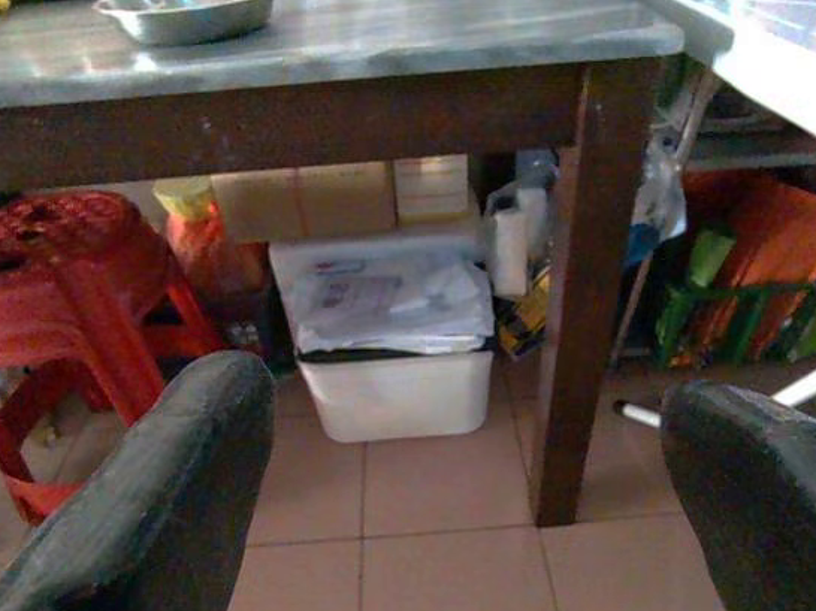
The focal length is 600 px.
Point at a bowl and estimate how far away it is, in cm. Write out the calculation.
Pixel: (154, 20)
Endpoints: (118, 21), (266, 21)
Span in pixels = 266 - 118 = 148 px
Real span ≈ 11.8 cm
Depth = focal length * real span / span in pixels = 600 * 11.8 / 148 = 47.8 cm
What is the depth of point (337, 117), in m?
0.511
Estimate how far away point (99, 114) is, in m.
0.498
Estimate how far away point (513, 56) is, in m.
0.462
